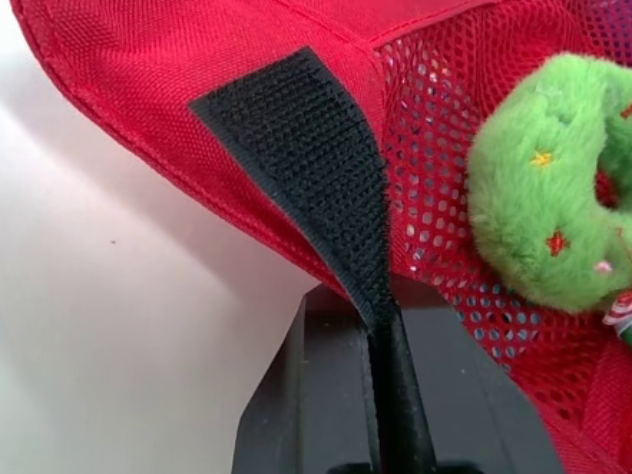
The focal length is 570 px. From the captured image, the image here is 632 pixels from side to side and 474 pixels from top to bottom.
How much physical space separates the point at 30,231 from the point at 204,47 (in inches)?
1.94

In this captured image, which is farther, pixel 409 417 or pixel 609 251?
pixel 609 251

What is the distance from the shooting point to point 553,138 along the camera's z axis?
114mm

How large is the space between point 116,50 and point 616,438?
12.6 cm

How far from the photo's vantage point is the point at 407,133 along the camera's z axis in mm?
121

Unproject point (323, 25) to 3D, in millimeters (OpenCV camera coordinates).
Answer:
(2, -46, 122)

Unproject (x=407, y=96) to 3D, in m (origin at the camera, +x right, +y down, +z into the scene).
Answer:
(0.020, -0.031, 0.123)

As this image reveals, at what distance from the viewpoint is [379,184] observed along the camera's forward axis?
0.084 meters

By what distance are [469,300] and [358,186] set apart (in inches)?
2.00

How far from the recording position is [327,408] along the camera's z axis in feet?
0.202

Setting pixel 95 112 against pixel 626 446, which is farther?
pixel 626 446

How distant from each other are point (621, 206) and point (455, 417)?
9.2 cm

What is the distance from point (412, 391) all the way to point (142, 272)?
68mm

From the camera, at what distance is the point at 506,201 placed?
113 mm

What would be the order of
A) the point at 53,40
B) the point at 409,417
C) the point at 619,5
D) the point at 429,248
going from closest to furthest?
the point at 409,417
the point at 53,40
the point at 429,248
the point at 619,5

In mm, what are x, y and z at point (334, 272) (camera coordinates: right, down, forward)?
(3, 5, 77)

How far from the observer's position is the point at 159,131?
0.094m

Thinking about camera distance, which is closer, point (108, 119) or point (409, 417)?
point (409, 417)

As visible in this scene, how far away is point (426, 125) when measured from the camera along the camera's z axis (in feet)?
0.407

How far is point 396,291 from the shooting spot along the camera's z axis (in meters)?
0.077

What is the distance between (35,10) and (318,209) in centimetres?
5.8

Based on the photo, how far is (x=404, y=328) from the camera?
0.232 feet

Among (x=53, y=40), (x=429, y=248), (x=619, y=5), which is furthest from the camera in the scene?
(x=619, y=5)
